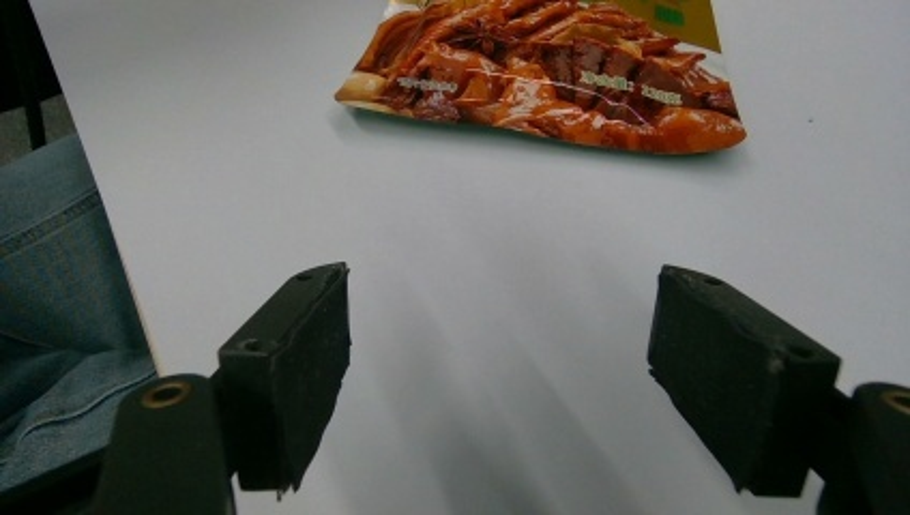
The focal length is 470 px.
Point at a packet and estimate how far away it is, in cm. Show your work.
Location: (595, 74)
Opposite edges: (348, 77), (724, 77)
Size in the image = 724 - 348 = 376 px
Physical size ≈ 16.3 cm
Distance from the camera = focal length × physical size / size in the image = 470 × 16.3 / 376 = 20.4 cm
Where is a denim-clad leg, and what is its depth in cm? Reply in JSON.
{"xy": [74, 348], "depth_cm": 31.9}
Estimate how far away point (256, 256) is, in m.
0.171
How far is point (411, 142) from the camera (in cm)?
19.7
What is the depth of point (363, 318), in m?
0.155
